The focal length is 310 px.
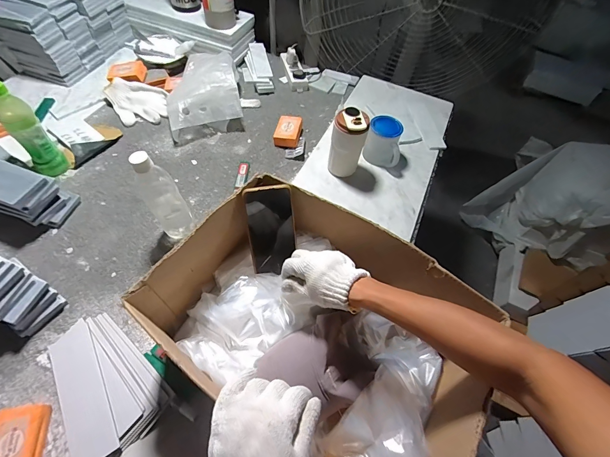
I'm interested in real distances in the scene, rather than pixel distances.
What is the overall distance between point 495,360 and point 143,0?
1337 millimetres

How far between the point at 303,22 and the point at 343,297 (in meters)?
1.021

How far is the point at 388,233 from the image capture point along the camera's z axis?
46.6cm

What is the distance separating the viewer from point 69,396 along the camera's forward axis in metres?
0.497

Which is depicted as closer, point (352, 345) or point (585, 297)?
point (352, 345)

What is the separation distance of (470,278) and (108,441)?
1.755 metres

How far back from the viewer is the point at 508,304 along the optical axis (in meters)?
1.238

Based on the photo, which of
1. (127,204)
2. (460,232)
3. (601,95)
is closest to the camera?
(127,204)

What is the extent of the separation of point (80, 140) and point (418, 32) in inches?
42.04

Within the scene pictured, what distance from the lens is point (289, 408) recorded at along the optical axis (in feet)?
1.001

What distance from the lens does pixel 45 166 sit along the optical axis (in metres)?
0.721

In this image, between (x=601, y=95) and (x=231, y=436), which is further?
(x=601, y=95)

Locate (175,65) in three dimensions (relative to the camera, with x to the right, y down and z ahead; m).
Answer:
(-0.414, -0.520, 1.001)

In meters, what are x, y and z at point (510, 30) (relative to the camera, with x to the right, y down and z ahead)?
(0.637, -0.613, 0.973)

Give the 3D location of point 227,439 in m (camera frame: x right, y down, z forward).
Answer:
(-0.072, 0.196, 0.291)

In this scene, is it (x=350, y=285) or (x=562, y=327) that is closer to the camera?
(x=350, y=285)

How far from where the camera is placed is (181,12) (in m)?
1.009

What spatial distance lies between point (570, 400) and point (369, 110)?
0.868 meters

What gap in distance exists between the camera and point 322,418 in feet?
1.622

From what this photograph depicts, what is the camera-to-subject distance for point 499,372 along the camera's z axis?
0.309 meters

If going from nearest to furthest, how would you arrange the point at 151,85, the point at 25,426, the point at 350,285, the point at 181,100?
the point at 350,285
the point at 25,426
the point at 181,100
the point at 151,85

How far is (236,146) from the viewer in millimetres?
834

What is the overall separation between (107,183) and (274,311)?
0.528 metres
